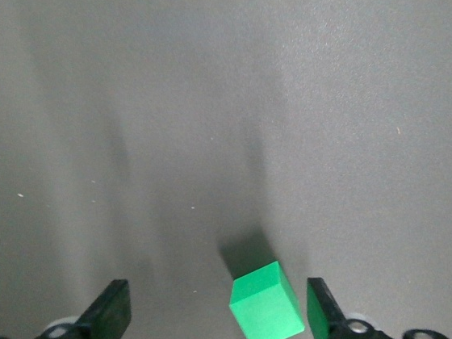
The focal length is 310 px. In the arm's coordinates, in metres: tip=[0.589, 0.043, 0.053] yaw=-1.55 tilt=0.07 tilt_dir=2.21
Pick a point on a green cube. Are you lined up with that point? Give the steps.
Green cube: pixel (264, 305)
Spot straight below the gripper: (228, 259)
Error right in the image ≈ 0.024 m
Error up in the image ≈ -0.016 m
Image right, in the arm's axes = (cos(yaw), sin(yaw)) = (cos(-1.55), sin(-1.55)) = (0.021, -1.000)
Image up, in the arm's axes = (-sin(yaw), cos(yaw)) = (1.000, 0.021)
Move = error right × image right + error up × image up = 0.024 × (0.021, -1.000) + (-0.016) × (1.000, 0.021) = (-0.015, -0.024) m
New position = tip + move = (0.589, 0.043) + (-0.015, -0.024) = (0.574, 0.019) m
Distance to move = √((-0.015)² + (-0.024)²) = 0.028 m
Lined up (within 0.02 m)? 0.028 ≥ 0.02, so no
